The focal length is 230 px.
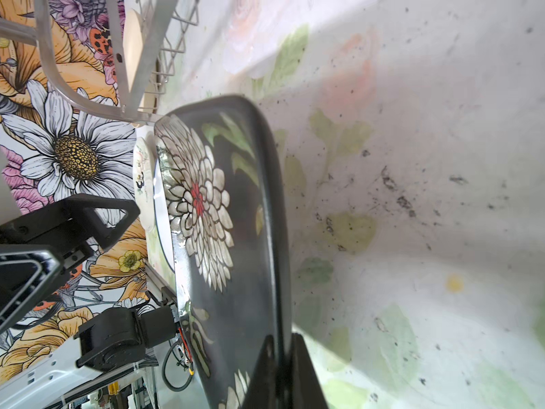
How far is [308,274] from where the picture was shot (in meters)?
0.19

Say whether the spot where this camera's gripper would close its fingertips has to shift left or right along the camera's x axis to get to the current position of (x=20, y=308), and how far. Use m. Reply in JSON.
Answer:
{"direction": "left", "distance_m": 0.186}

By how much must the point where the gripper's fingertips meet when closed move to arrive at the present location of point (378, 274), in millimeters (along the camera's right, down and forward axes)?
(64, -13, 49)

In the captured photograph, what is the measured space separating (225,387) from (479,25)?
0.773 feet

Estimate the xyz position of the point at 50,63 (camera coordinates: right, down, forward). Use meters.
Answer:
(-0.233, -0.139, 0.262)

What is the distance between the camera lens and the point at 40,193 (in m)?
0.57

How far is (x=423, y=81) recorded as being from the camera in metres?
0.12

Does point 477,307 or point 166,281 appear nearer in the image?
point 477,307

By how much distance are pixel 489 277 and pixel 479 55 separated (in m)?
0.09

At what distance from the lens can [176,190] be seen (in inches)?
7.16

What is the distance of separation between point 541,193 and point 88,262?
0.83m

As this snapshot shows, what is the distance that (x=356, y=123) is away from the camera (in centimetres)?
14.6

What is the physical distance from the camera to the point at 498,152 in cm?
9.6

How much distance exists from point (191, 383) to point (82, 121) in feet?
2.10

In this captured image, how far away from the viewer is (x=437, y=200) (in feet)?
0.37

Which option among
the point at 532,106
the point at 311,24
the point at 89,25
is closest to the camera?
the point at 532,106

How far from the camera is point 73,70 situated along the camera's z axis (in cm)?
60.1

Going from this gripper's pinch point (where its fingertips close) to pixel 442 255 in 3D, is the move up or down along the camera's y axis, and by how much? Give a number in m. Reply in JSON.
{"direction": "up", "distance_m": 0.030}

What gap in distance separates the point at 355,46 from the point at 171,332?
1.579 feet

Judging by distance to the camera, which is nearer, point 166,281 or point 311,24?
point 311,24

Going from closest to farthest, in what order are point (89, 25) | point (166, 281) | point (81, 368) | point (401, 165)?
1. point (401, 165)
2. point (81, 368)
3. point (166, 281)
4. point (89, 25)

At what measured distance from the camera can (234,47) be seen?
0.24 metres

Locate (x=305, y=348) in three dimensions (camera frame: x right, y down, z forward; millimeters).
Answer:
(12, 48, 79)

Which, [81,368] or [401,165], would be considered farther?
[81,368]

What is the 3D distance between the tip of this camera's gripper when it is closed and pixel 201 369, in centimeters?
14.3

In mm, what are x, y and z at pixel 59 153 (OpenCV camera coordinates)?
(-517, -116, 590)

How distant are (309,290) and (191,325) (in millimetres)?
107
